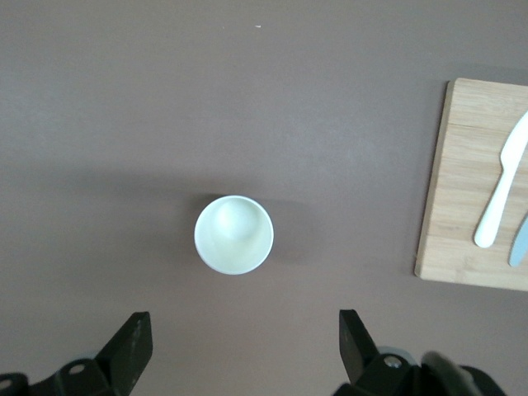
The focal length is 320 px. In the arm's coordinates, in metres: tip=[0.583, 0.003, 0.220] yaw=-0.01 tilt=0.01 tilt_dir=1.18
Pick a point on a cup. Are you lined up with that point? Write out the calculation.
Cup: at (233, 230)
Where the gripper would land: (253, 234)
Gap right in the picture ≈ -0.023 m
Gap up in the picture ≈ 0.004 m
Picture right, in the arm's axes = (cos(yaw), sin(yaw)) = (cos(-0.01), sin(-0.01)) = (1.000, -0.010)
Picture up, in the arm's axes = (-sin(yaw), cos(yaw)) = (0.010, 1.000)
Move = gap right × picture right + gap up × picture up = -0.023 × (1.000, -0.010) + 0.004 × (0.010, 1.000) = (-0.023, 0.004) m
New position = tip + move = (0.583, 0.003) + (-0.023, 0.004) = (0.560, 0.007) m
Length of the move = √((-0.023)² + 0.004²) = 0.023 m
Lined up (within 0.02 m)? 0.023 ≥ 0.02, so no
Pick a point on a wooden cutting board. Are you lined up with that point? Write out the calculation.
Wooden cutting board: at (483, 110)
Where the gripper would land: (253, 234)
Gap right in the picture ≈ 0.262 m
Gap up in the picture ≈ 0.137 m
Picture right, in the arm's axes = (cos(yaw), sin(yaw)) = (cos(-0.01), sin(-0.01)) = (1.000, -0.010)
Picture up, in the arm's axes = (-sin(yaw), cos(yaw)) = (0.010, 1.000)
Move = gap right × picture right + gap up × picture up = 0.262 × (1.000, -0.010) + 0.137 × (0.010, 1.000) = (0.263, 0.134) m
New position = tip + move = (0.583, 0.003) + (0.263, 0.134) = (0.846, 0.137) m
Length of the move = √(0.263² + 0.134²) = 0.295 m
Lined up (within 0.02 m)? 0.295 ≥ 0.02, so no
